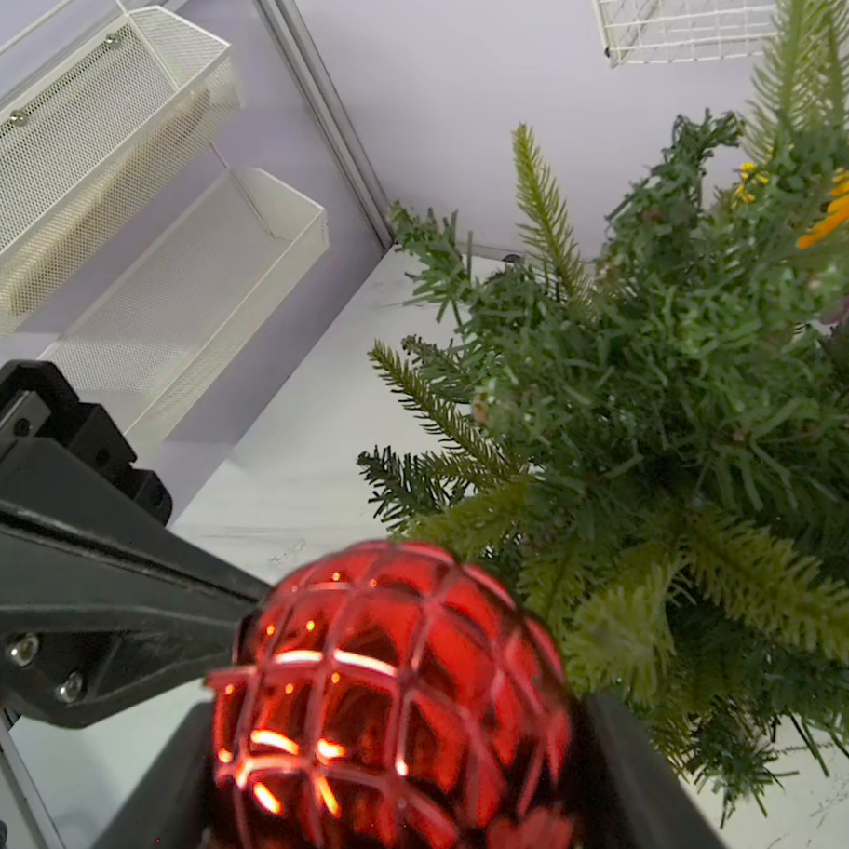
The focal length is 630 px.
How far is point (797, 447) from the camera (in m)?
0.178
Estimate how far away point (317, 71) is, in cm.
77.5
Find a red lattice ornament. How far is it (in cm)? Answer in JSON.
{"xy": [394, 825], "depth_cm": 7.7}
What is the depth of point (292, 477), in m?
0.707
